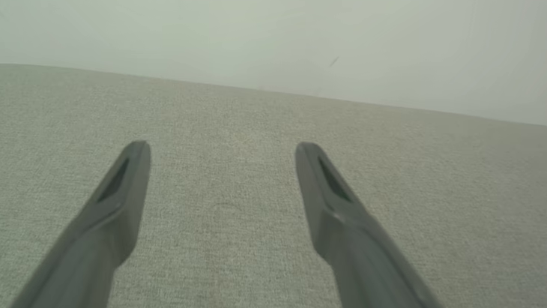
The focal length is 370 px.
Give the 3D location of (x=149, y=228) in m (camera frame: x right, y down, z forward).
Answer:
(-0.083, 0.050, 0.235)

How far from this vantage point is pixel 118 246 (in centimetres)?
8.0

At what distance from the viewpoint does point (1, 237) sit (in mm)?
200

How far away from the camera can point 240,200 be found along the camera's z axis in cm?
27.5

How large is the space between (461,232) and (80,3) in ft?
1.967

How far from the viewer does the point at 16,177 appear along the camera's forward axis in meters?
0.242

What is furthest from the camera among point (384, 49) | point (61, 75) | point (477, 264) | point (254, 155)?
point (384, 49)

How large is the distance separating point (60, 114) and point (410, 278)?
0.347m

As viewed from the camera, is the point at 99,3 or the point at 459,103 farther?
the point at 459,103

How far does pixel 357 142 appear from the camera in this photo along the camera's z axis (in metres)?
0.393

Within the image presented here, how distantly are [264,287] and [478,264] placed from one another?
161 millimetres

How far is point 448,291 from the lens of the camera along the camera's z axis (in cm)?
25.7

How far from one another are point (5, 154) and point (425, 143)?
41.5 cm

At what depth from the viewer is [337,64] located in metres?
0.681

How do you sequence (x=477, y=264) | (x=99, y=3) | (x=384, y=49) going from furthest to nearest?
1. (x=384, y=49)
2. (x=99, y=3)
3. (x=477, y=264)

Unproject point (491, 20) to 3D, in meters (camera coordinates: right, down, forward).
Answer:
(0.378, -0.234, 0.684)

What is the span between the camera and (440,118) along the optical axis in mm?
511

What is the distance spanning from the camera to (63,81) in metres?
0.386

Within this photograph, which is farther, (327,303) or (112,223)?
(327,303)

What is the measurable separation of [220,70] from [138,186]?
585mm

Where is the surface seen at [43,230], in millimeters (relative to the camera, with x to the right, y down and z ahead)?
(-147, 50, 212)

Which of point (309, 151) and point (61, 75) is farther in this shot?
point (61, 75)

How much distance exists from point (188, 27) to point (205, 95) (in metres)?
0.234
